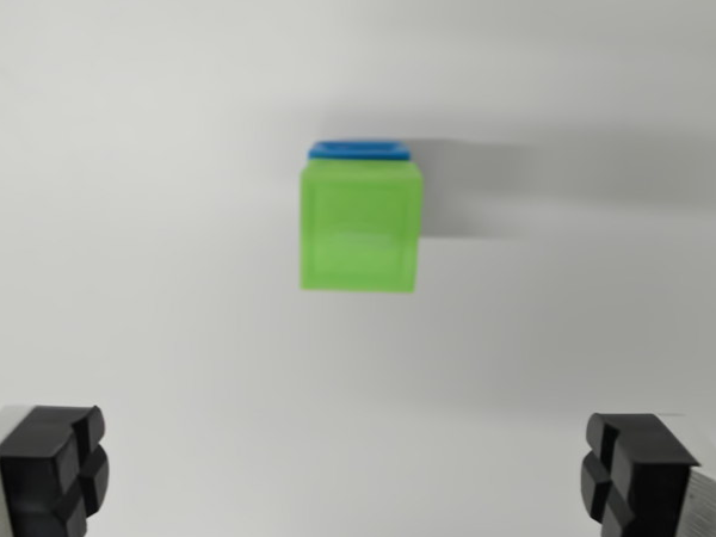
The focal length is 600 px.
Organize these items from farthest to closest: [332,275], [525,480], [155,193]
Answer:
[525,480], [155,193], [332,275]

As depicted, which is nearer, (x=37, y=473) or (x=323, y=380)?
(x=37, y=473)

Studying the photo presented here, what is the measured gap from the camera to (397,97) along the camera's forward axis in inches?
14.08

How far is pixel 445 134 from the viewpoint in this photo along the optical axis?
36.3 cm

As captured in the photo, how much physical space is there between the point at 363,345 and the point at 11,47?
10.93 inches

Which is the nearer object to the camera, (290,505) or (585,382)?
(585,382)

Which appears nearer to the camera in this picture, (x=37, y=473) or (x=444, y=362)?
(x=37, y=473)

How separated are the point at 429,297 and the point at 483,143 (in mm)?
103

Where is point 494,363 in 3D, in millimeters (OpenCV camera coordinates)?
(92, 64, 407)

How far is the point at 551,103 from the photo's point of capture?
35.7cm

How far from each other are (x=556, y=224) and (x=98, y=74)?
29.0cm

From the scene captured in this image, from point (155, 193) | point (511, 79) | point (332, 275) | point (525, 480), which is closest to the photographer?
point (332, 275)

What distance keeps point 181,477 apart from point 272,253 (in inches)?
7.14

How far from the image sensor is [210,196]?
0.377 meters

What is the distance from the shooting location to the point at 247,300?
15.60 inches

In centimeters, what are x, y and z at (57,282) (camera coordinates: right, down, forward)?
(-19.4, 0.9, 39.4)

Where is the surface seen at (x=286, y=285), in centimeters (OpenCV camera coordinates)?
(-4.6, 1.1, 39.3)

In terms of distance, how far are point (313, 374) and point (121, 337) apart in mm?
130

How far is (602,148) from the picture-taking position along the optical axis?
36.5 cm

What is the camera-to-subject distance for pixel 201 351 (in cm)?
40.7

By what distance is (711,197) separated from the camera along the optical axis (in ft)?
1.221

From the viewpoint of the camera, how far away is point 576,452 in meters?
0.426

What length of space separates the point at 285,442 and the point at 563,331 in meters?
0.205
